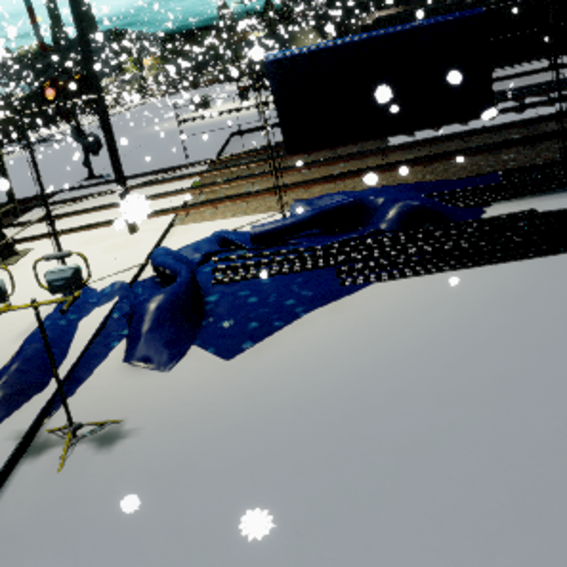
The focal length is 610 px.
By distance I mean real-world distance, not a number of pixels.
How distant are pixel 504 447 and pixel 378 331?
89.9 inches

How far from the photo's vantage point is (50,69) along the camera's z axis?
2054 centimetres

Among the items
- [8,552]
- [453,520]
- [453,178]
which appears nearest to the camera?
[453,520]

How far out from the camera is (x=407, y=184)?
11513 mm

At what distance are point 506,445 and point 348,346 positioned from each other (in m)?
2.19

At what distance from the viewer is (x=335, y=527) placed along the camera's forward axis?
14.7ft

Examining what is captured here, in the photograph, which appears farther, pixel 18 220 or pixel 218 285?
pixel 18 220

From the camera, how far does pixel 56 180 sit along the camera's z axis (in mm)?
25913

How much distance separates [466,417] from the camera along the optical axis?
5.39 metres

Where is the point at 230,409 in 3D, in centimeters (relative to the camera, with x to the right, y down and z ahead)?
(-55, 118, 609)

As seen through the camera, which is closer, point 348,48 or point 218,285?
point 218,285

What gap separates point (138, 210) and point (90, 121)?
7152 centimetres

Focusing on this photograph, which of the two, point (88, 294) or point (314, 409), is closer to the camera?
point (314, 409)

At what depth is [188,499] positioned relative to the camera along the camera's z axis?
16.4 feet

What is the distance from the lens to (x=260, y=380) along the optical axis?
21.3 ft

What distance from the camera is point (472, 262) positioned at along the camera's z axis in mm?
8357

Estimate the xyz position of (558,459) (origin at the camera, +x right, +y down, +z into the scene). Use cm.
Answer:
(192, 120, 476)

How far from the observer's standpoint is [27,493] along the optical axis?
17.7 ft

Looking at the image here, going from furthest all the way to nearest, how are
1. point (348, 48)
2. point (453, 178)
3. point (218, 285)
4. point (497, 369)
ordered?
1. point (453, 178)
2. point (348, 48)
3. point (218, 285)
4. point (497, 369)

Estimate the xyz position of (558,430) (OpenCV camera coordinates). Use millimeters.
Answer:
(2044, 1064, 5040)

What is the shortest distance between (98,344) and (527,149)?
971cm

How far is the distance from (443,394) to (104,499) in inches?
120

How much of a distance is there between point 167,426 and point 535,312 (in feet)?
13.1
